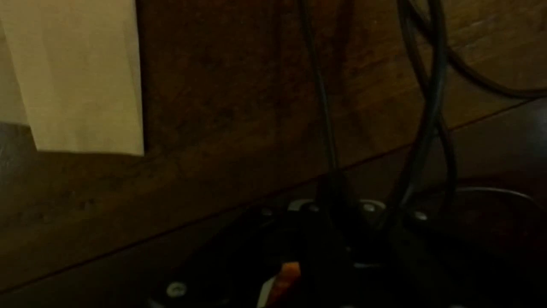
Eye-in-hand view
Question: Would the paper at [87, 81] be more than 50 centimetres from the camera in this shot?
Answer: no

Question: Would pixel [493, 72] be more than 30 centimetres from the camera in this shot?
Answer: no

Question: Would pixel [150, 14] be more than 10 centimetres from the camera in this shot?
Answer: yes

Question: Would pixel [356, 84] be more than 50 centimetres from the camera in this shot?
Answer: no

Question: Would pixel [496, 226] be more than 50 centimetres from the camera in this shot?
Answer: no

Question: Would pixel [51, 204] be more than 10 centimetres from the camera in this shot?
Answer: yes

